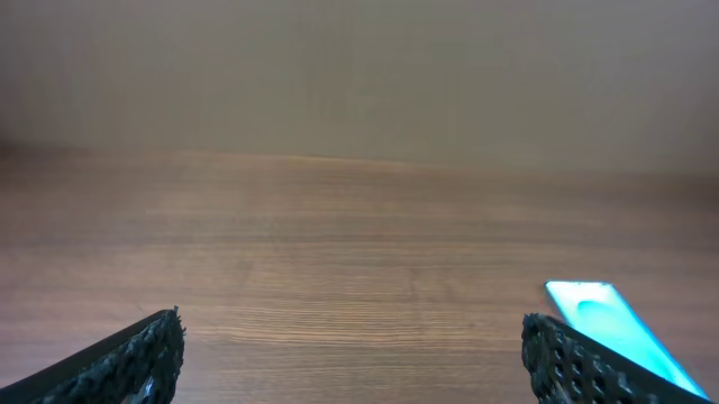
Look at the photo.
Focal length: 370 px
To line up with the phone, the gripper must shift right.
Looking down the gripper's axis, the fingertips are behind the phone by 188mm.
